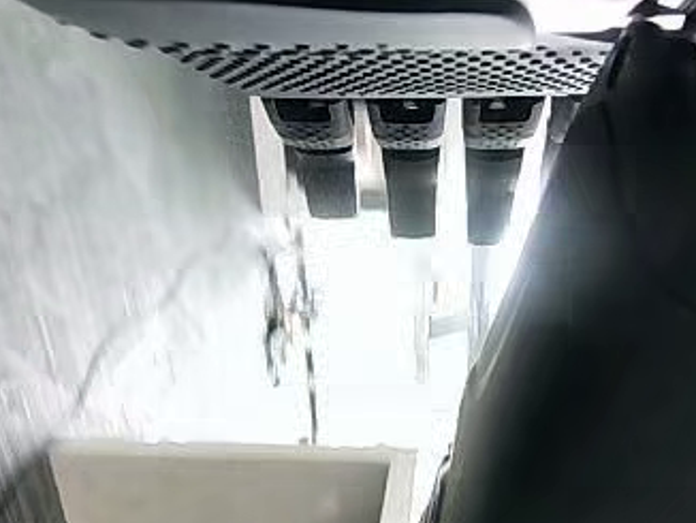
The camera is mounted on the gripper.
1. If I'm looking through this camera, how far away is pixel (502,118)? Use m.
0.139 m.
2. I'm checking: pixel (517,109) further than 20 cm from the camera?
No.
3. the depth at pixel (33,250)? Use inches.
32.8 in.
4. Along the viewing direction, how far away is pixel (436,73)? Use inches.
3.3 in.
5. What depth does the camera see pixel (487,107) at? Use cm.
13.7 cm.
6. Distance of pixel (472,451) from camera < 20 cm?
Yes.
